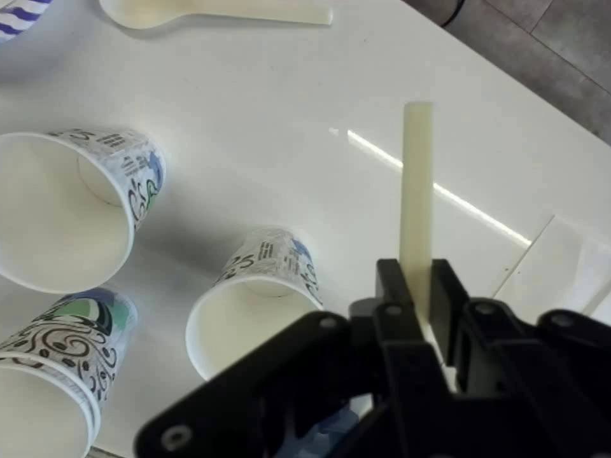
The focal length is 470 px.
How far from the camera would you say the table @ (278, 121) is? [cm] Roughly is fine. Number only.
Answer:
34
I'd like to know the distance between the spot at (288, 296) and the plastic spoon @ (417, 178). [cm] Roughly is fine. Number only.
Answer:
24
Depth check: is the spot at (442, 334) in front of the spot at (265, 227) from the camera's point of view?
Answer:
yes
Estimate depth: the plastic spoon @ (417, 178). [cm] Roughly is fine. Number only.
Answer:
16
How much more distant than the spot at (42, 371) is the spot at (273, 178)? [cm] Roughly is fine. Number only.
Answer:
9
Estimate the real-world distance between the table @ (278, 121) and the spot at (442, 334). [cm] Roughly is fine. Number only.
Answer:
24
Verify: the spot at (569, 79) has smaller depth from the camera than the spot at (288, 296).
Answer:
no
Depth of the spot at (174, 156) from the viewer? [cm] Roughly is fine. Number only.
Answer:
35
